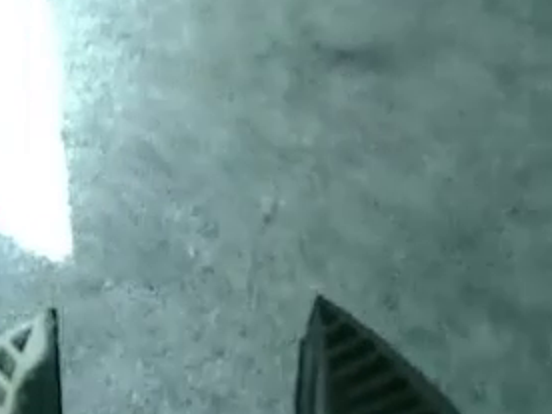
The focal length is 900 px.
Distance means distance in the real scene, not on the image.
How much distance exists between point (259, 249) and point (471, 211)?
62 millimetres

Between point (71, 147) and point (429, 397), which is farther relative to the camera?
point (71, 147)

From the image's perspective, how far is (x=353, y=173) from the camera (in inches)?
10.87

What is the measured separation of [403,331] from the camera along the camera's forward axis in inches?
10.42

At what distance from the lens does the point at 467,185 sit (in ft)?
0.90

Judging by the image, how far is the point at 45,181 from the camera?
0.27 m

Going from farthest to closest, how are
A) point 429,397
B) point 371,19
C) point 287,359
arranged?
point 371,19 > point 287,359 > point 429,397

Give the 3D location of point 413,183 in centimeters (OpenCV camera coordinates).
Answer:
(4.0, -0.7, 27.5)

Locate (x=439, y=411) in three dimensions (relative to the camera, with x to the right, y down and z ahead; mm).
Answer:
(18, 23, 106)

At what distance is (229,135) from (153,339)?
0.219 feet

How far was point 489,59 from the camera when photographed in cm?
28.6

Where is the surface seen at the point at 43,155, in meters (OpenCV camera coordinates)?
(-0.073, -0.016, 0.276)

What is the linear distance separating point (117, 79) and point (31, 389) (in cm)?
18.8

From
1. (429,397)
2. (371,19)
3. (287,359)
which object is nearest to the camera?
(429,397)

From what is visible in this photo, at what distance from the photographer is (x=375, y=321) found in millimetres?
265

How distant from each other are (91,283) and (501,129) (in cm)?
13.1

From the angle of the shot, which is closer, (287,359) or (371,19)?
(287,359)

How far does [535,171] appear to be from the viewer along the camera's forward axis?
0.28 metres

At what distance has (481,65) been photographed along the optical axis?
0.28m

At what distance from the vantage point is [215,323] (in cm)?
26.4

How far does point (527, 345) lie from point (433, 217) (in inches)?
1.71

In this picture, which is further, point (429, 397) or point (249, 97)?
point (249, 97)

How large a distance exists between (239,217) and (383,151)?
4.8cm
